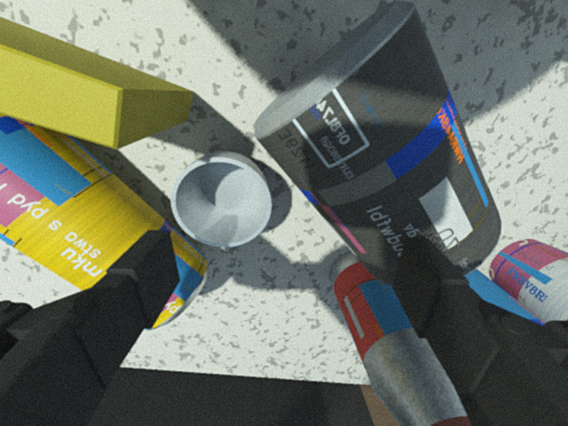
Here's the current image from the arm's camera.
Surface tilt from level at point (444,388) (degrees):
70°
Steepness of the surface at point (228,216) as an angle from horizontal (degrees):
75°
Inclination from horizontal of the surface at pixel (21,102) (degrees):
0°
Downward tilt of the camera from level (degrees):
63°
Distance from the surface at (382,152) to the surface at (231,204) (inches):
4 in
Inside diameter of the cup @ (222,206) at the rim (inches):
2 in
